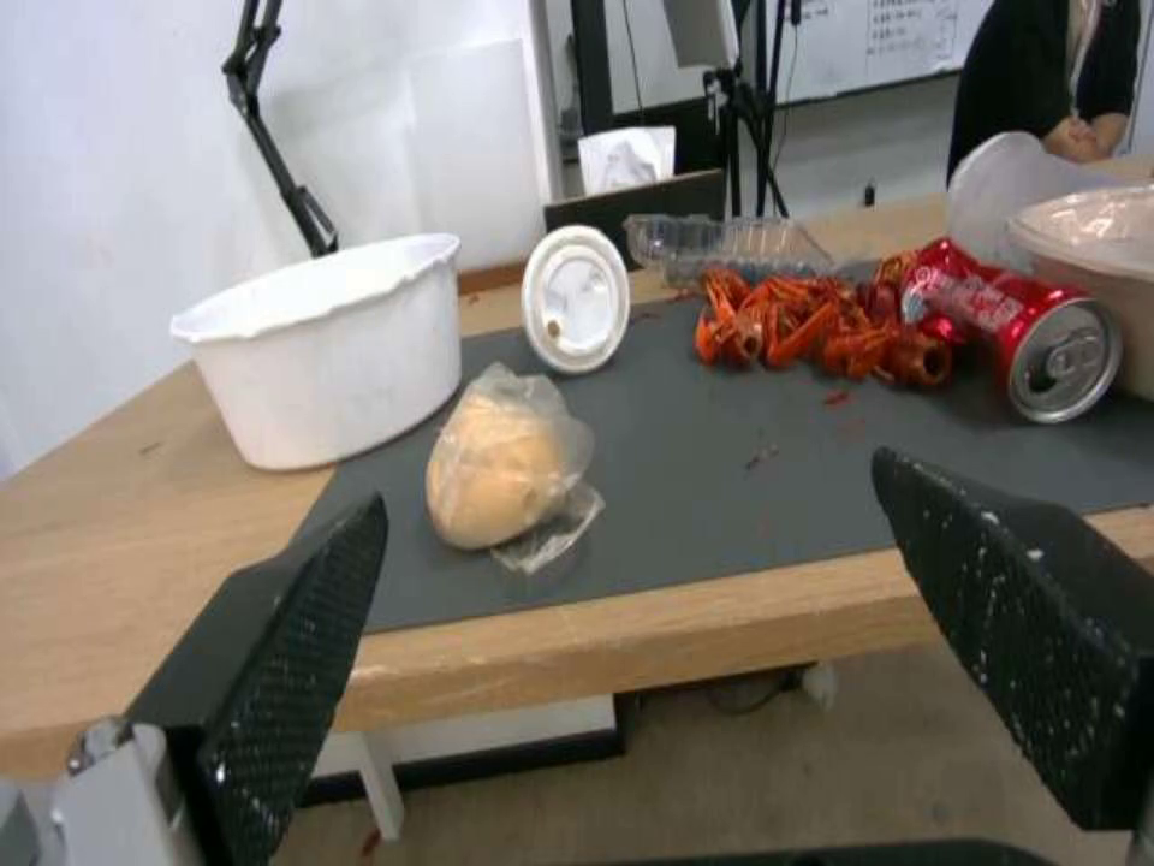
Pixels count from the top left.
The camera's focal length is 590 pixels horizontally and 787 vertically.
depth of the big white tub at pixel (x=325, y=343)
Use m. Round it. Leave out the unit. 0.40
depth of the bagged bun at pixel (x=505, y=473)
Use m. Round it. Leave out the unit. 0.30
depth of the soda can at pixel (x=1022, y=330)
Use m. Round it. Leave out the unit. 0.31
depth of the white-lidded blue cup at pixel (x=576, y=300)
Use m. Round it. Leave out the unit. 0.47
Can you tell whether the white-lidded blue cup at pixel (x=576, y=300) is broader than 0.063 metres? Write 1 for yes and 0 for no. 1
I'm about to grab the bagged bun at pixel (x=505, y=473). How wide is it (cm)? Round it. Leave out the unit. 9
